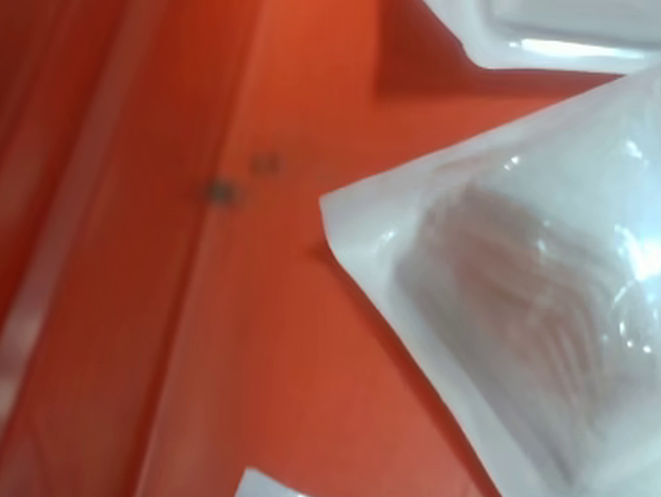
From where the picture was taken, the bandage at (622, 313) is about 15.1 centimetres away.
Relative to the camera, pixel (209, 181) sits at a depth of 19.7 centimetres.
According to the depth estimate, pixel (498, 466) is 16.6 centimetres from the camera.
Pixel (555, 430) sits 16.3 centimetres from the camera.
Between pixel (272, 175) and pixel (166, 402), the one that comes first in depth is pixel (166, 402).
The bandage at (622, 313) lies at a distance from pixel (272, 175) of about 7.3 centimetres.
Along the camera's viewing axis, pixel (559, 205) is 15.9 centimetres out.
